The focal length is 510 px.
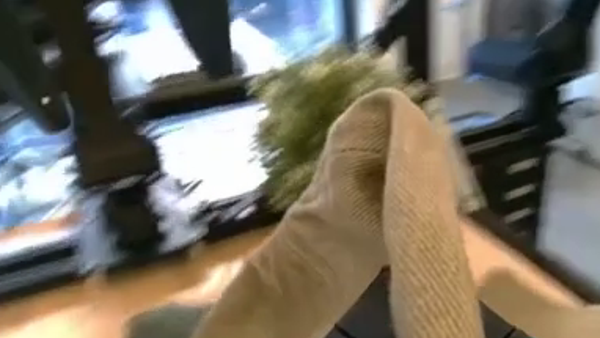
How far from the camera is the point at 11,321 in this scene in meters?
0.532

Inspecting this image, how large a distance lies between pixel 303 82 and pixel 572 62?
0.440m

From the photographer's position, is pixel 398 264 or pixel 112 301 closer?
pixel 398 264

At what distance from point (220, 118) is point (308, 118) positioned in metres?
0.531

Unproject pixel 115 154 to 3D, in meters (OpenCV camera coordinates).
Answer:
(-0.176, -0.013, 0.518)

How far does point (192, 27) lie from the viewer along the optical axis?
0.554 ft

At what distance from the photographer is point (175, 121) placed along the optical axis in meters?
0.986

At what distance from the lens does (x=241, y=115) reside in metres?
0.990

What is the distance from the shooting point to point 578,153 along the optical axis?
7.710 ft

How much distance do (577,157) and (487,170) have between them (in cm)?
193.0

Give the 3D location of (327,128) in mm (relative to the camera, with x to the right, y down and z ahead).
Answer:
(27, -38, 477)

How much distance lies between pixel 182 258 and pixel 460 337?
21.70 inches

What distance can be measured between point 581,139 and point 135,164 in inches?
99.19

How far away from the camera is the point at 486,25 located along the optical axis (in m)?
2.381

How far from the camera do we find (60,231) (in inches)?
25.81

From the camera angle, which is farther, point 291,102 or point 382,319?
point 291,102

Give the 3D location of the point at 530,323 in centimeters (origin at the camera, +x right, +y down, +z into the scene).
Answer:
(19.3, 12.9, 40.0)

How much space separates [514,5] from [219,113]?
182.9cm

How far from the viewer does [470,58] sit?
2269mm

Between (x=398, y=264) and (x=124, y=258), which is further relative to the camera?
(x=124, y=258)

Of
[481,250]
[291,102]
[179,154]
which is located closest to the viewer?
[291,102]

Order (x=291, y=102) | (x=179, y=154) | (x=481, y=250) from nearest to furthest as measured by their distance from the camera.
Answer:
(x=291, y=102) → (x=481, y=250) → (x=179, y=154)

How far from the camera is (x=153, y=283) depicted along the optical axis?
55.9 centimetres
